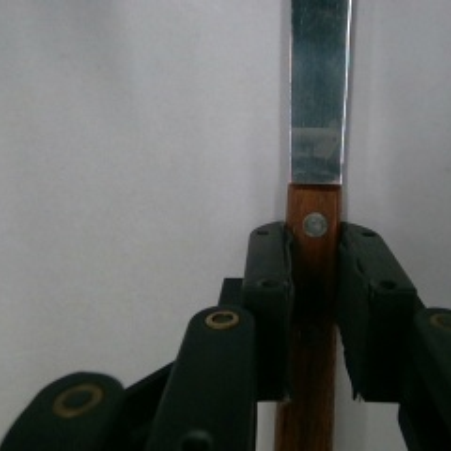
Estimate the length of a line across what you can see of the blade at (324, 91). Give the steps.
Real size ≈ 1.2 cm
Endpoints: (292, 91), (347, 92)
Apparent size = sqrt((347 - 292)^2 + (92 - 91)^2) = 55 px
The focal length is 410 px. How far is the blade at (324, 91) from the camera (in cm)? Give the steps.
Distance from the camera = focal length * real size / apparent size = 410 * 1.2 / 55 = 8.9 cm
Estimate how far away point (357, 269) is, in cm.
7.6
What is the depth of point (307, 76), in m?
0.085
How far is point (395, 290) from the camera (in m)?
0.068
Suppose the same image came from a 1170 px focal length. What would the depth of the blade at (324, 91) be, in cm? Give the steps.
Distance from the camera = focal length * real size / apparent size = 1170 * 1.2 / 55 = 25.5 cm
